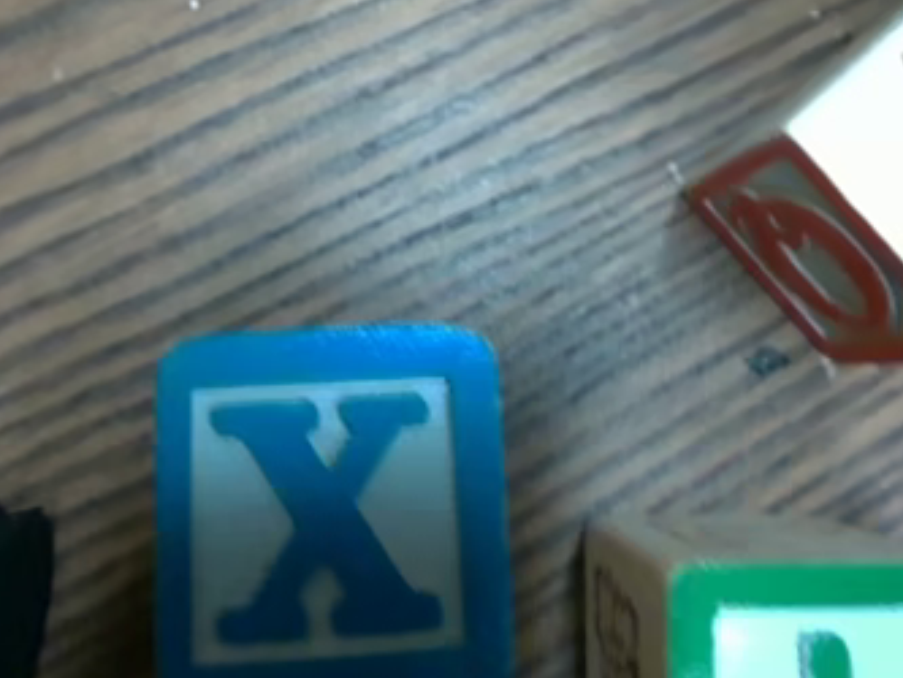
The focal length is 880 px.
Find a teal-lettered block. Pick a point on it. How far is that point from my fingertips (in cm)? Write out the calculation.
Where the fingertips would meet: at (439, 553), depth ≈ 9.5 cm
Teal-lettered block: at (332, 546), depth ≈ 7.3 cm
Ahead = object depth - fingertip depth = 7.3 - 9.5 = -2.2 cm
Right of the fingertips ≈ -0.9 cm
Down from the fingertips ≈ -0.8 cm
Distance = √(ahead² + right² + down²) = √((-2.2)² + (-0.9)² + (-0.8)²) = 2.5 cm
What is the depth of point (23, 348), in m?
0.10
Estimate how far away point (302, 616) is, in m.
0.07
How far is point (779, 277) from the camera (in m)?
0.10
